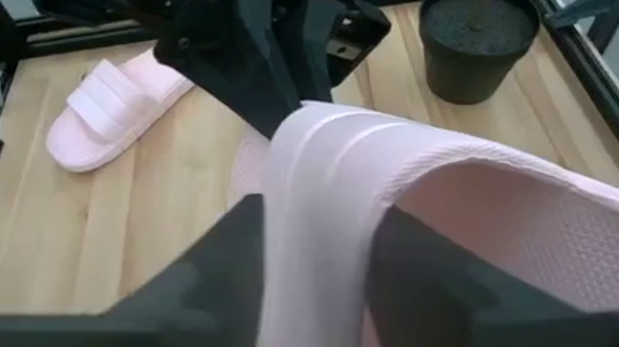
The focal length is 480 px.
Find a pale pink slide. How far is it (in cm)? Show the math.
Position in the image: (124, 95)
Opposite edges: (83, 80), (137, 136)
Span in pixels = sqrt((137 - 83)^2 + (136 - 80)^2) = 78 px
True span: about 9.6 cm
Distance = focal length * true span / span in pixels = 480 * 9.6 / 78 = 59.1 cm
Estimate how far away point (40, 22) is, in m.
0.711
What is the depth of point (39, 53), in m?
0.701
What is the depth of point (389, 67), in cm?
60.4
